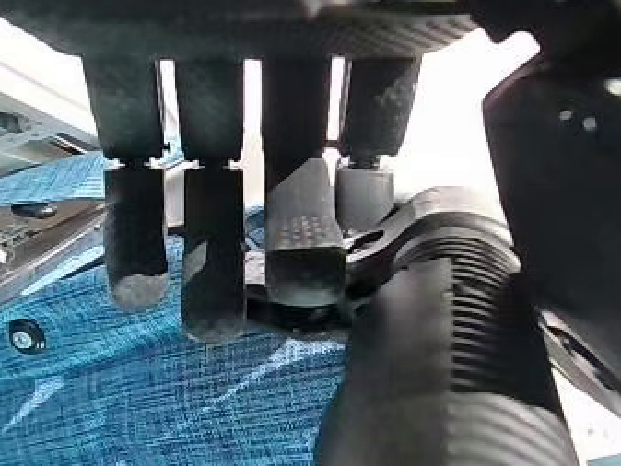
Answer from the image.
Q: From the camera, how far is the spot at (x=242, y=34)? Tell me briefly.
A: Looks like 7 cm.
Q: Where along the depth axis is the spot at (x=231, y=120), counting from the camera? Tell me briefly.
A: It's about 11 cm away.
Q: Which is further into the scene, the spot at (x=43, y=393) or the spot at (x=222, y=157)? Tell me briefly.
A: That's the spot at (x=43, y=393).
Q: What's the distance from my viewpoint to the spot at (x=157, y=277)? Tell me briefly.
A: The camera is 12 cm from the spot at (x=157, y=277).
